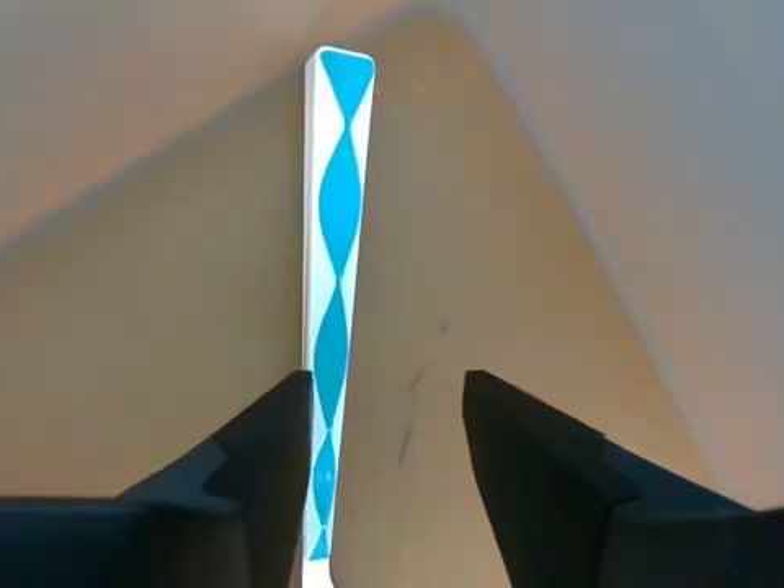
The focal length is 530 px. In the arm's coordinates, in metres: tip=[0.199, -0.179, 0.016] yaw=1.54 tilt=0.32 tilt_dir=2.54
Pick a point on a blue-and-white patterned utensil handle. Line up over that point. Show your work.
Blue-and-white patterned utensil handle: pixel (334, 260)
Going straight down, the gripper lands at: (351, 359)
Gap right in the image ~ -0.006 m
Gap up in the image ~ 0.027 m
Image right, in the arm's axes = (cos(yaw), sin(yaw)) = (cos(1.54), sin(1.54)) = (0.031, 1.000)
Image up, in the arm's axes = (-sin(yaw), cos(yaw)) = (-1.000, 0.031)
Move = gap right * image right + gap up * image up = -0.006 * (0.031, 1.000) + 0.027 * (-1.000, 0.031) = (-0.027, -0.005) m
Target = tip + move = (0.199, -0.179) + (-0.027, -0.005) = (0.172, -0.184) m
Length of the move = sqrt((-0.027)**2 + (-0.005)**2) = 0.027 m
Lined up already (within 0.02 m)? 0.027 >= 0.02, so no
